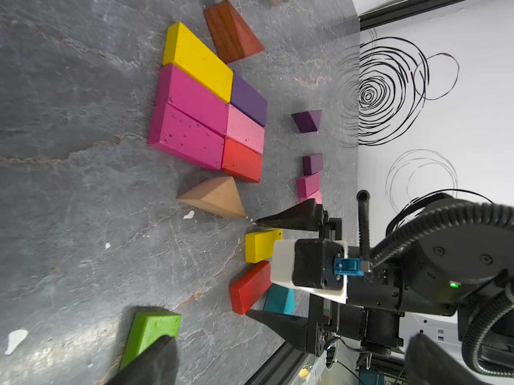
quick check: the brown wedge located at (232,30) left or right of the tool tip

Confirmed: left.

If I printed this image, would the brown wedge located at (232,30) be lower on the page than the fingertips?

No.

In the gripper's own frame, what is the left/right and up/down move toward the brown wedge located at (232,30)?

Move the gripper 51 mm to the left and 119 mm up.

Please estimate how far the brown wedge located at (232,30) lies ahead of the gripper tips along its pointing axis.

About 199 mm, forward only.

